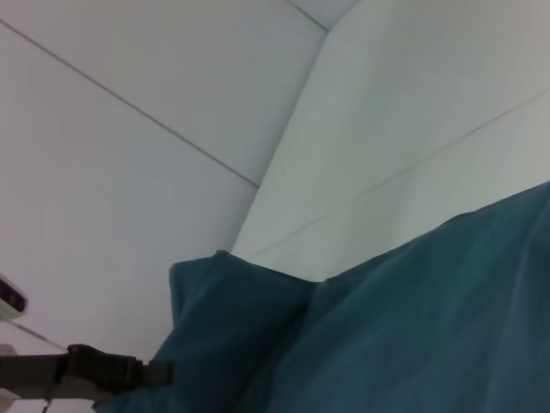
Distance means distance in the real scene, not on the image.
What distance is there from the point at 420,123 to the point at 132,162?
566 millimetres

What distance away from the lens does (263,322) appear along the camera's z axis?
623mm

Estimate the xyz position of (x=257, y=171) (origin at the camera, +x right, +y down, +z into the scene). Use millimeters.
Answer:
(-33, -65, 1181)

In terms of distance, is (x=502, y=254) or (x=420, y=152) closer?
(x=502, y=254)

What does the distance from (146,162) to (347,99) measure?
0.366m

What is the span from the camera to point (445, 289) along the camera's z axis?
44.2 cm

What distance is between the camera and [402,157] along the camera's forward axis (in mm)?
665

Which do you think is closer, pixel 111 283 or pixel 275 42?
pixel 111 283

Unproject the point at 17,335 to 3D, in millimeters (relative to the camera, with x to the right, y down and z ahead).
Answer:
(-379, 189, 949)

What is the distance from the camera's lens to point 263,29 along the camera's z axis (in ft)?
4.079

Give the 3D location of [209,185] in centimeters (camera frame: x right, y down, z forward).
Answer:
(-11.7, -3.8, 113.1)

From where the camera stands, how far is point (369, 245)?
0.614 m

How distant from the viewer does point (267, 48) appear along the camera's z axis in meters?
1.241

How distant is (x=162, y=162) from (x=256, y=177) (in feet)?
0.595

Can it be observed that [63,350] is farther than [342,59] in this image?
No

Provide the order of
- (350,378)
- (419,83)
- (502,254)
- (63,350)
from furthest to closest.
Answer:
1. (63,350)
2. (419,83)
3. (350,378)
4. (502,254)

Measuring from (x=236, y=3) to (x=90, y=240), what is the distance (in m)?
0.542

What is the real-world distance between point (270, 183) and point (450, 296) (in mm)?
689

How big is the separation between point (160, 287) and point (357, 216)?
0.484 metres

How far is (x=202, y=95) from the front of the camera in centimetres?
115.4

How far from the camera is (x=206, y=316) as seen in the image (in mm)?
599

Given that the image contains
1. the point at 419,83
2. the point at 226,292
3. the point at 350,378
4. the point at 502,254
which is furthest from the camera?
the point at 419,83

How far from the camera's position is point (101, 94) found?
107.0 cm
